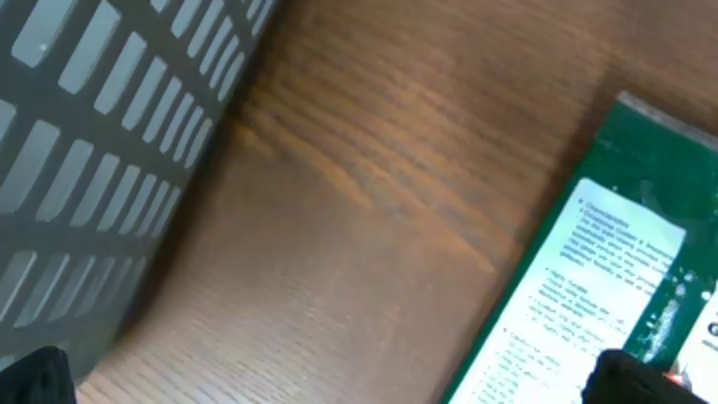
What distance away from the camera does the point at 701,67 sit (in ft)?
1.15

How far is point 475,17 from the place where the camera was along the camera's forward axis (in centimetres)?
36.2

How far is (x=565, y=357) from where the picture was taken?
0.979ft

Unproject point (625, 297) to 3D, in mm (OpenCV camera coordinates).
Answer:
(117, 42, 298)

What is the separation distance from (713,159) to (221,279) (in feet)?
0.81

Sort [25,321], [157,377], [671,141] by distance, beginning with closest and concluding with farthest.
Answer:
1. [25,321]
2. [671,141]
3. [157,377]

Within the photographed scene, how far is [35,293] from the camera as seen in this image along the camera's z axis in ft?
0.75

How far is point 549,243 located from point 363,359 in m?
0.11

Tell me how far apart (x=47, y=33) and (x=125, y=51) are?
4.8 cm

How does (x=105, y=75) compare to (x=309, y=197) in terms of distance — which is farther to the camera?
(x=309, y=197)

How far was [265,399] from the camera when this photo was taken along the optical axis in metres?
0.34

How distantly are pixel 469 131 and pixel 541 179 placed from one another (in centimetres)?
4.5

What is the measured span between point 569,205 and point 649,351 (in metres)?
0.07

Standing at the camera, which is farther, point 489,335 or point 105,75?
point 489,335

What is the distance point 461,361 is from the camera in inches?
13.21

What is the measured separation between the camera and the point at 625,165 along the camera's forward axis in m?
0.31

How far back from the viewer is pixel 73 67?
0.18 m

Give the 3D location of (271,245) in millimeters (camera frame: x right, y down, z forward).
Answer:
(-48, 23, 351)

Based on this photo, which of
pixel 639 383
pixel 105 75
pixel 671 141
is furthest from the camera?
pixel 671 141

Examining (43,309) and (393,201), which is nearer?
(43,309)

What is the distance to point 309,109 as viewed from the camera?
0.36 m

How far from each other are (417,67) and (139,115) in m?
0.17

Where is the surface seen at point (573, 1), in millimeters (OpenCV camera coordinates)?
(118, -112, 360)
